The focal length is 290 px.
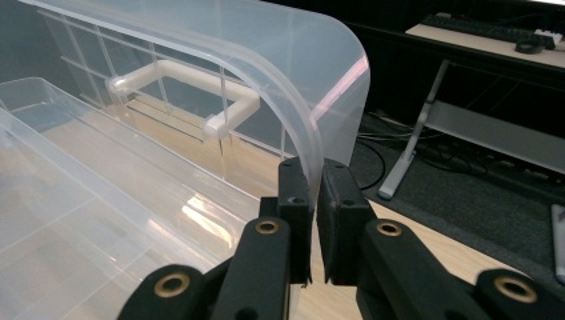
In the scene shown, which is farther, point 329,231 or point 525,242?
point 525,242

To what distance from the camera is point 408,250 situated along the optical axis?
63 millimetres

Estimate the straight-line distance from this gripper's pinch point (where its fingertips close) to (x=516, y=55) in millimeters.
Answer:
1047

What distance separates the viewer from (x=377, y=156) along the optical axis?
1.708 meters

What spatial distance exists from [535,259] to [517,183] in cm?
55.5

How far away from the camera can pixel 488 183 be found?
1.589 metres

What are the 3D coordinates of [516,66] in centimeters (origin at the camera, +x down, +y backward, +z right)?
(-26.7, -80.6, 66.0)

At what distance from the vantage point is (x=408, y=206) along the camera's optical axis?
55.10 inches

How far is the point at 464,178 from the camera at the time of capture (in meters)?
1.607

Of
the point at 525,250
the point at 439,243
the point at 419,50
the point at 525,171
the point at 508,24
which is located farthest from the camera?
the point at 525,171

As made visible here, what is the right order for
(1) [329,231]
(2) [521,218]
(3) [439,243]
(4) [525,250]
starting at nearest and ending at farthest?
(1) [329,231] → (3) [439,243] → (4) [525,250] → (2) [521,218]

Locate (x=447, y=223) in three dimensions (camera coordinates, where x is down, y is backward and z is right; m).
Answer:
(0.288, -1.330, 0.767)

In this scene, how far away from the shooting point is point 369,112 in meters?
2.128

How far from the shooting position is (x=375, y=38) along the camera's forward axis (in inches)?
39.55

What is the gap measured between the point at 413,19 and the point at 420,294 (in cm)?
168.2

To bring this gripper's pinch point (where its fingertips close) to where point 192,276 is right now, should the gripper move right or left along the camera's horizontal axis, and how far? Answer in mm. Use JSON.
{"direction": "left", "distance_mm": 27}

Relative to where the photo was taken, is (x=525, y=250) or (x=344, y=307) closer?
(x=344, y=307)

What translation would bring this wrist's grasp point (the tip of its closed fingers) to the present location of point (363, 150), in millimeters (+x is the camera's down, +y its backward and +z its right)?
(-76, -1634, 485)

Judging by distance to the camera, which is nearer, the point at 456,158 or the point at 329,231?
the point at 329,231

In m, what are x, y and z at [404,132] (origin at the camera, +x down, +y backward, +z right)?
(-0.193, -1.953, 0.833)

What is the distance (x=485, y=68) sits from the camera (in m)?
0.852

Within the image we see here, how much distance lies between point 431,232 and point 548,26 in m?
1.240

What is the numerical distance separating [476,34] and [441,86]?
1.212ft

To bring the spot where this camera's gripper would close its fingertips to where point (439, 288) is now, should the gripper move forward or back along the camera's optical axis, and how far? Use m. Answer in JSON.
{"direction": "back", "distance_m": 0.060}

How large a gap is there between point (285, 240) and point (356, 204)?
0.022 m

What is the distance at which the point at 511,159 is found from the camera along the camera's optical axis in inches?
67.44

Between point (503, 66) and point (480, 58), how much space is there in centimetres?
6.3
